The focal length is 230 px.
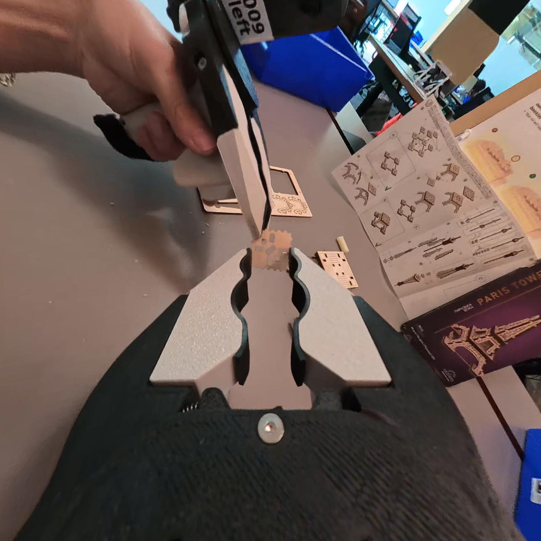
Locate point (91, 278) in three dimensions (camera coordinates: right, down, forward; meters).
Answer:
(-0.132, 0.006, 0.167)

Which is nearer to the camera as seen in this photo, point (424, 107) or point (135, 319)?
point (135, 319)

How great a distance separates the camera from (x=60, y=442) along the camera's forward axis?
12.6 cm

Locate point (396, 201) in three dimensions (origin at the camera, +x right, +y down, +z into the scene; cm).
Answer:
(20.7, -11.3, 37.2)

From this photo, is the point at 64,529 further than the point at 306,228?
No

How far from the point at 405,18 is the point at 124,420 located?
503.8cm

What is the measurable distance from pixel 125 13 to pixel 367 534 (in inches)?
9.14

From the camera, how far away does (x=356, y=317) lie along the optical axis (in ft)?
0.273

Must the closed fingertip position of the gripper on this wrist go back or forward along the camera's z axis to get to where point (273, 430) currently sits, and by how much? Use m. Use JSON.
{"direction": "back", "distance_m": 0.100}

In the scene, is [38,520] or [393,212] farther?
[393,212]

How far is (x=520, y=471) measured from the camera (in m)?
0.327

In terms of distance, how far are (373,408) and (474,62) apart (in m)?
2.109

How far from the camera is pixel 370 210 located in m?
0.399

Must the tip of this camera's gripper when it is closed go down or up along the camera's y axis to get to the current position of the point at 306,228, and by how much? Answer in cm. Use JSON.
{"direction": "up", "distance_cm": 4.5}

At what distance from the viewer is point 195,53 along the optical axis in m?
0.122

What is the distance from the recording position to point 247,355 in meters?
0.076

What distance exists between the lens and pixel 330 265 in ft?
0.829

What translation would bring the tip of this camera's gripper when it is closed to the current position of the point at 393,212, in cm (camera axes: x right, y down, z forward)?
(20.3, -8.2, 22.2)

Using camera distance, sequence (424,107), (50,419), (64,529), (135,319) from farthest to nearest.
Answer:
(424,107), (135,319), (50,419), (64,529)

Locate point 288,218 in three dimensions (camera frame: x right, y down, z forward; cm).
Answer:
(2.5, -7.1, 31.2)

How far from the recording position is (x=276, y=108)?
43.6 cm

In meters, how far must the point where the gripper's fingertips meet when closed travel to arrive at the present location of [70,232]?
0.155

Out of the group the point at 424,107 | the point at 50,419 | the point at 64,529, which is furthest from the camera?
the point at 424,107

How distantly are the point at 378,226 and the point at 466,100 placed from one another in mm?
3593

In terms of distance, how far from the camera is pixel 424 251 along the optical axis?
1.123 feet

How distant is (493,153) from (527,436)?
1.497 feet

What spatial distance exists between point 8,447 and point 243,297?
0.146 m
